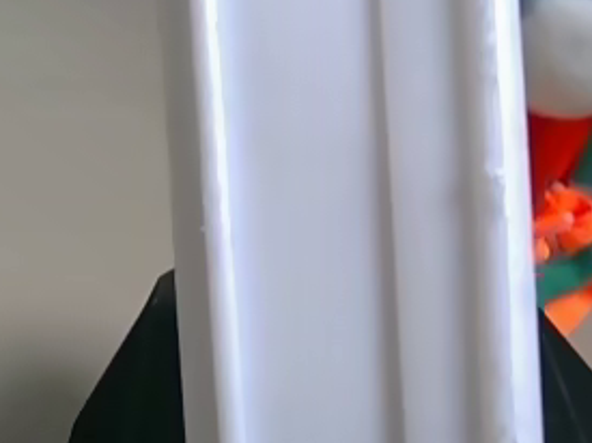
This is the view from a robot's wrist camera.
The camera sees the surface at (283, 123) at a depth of 7.0 cm.
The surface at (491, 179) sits 7.0 cm from the camera.
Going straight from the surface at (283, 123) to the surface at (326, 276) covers 1.3 cm.
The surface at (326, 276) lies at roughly 7.0 cm from the camera.
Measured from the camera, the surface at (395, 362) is 7.0 cm away.
